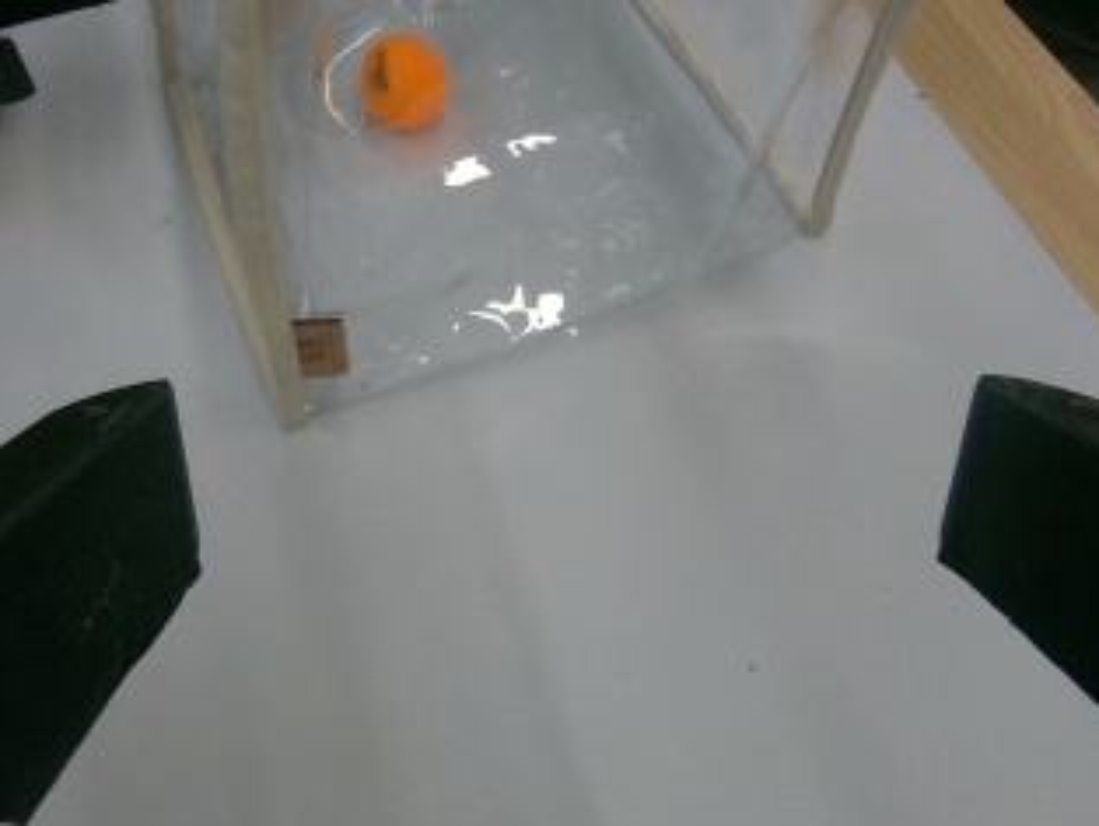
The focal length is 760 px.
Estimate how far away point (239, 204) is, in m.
0.211
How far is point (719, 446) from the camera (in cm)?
30.0
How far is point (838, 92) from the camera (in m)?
0.368
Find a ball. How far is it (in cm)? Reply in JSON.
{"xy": [404, 82], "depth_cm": 35.0}
